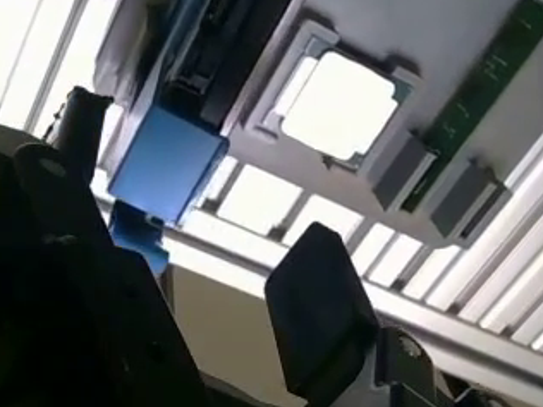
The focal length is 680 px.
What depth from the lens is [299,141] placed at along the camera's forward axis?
337mm

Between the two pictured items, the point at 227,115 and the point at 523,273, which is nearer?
the point at 227,115

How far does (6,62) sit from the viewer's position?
31.0 cm

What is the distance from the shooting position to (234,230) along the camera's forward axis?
0.369 metres

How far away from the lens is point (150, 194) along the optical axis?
0.167 metres

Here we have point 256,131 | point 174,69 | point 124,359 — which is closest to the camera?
point 124,359

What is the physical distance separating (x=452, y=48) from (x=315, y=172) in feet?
0.278

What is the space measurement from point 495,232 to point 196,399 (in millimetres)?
333

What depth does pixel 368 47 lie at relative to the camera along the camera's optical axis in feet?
1.038

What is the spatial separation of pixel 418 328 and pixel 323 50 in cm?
19.4

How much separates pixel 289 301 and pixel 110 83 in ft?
0.654

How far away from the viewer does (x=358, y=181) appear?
35.1 centimetres

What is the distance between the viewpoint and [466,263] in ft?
1.295

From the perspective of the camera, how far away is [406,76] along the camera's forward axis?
32.1 cm

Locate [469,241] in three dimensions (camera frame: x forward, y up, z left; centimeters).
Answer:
(35.0, -1.9, -9.6)

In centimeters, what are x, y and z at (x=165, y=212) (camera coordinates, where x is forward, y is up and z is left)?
(16.8, -0.2, 2.7)

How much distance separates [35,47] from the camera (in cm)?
30.7

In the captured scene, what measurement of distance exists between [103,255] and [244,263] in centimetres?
29.2

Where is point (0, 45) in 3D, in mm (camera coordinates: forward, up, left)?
(305, 74, 126)

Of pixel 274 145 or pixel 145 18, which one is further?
pixel 274 145

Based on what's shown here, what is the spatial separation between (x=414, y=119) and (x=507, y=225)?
91 millimetres

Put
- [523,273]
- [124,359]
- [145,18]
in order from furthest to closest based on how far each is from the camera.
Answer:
[523,273]
[145,18]
[124,359]
